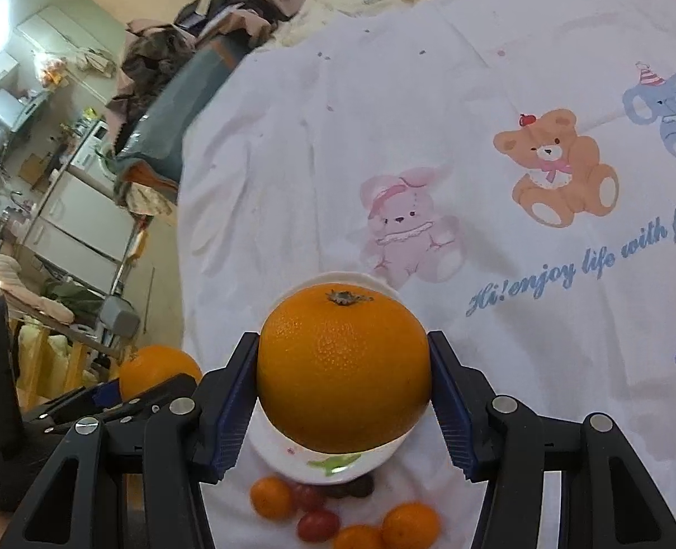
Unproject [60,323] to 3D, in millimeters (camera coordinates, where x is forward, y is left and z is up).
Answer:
(1084, 1153, -229)

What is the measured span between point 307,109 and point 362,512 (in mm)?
565

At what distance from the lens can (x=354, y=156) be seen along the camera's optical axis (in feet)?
1.384

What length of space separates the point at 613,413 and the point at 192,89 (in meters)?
0.808

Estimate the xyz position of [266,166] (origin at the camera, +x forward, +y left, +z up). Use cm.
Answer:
(52.0, 11.4, 17.0)

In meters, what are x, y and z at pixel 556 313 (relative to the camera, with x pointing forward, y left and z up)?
(0.214, -0.158, -0.031)

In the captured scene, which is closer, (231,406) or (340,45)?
(231,406)

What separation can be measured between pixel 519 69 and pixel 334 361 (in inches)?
16.17

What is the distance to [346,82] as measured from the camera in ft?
1.589

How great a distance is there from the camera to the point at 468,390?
0.083 meters

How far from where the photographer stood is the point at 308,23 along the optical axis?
66.3 cm

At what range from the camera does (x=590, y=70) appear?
0.256 meters

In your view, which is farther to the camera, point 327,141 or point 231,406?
point 327,141

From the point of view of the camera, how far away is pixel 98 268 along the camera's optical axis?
206.3 cm

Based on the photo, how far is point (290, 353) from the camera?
10.0 centimetres

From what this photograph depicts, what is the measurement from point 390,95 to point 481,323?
34.4cm

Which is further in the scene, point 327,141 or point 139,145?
point 139,145

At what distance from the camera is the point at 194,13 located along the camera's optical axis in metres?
0.966

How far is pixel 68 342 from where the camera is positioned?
1.578 metres

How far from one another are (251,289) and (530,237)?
31.2cm

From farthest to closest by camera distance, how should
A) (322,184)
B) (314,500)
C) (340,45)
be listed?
(340,45)
(322,184)
(314,500)

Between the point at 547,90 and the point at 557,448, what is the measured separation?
1.223 ft

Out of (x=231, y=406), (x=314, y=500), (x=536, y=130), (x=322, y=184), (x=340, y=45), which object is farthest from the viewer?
(x=340, y=45)
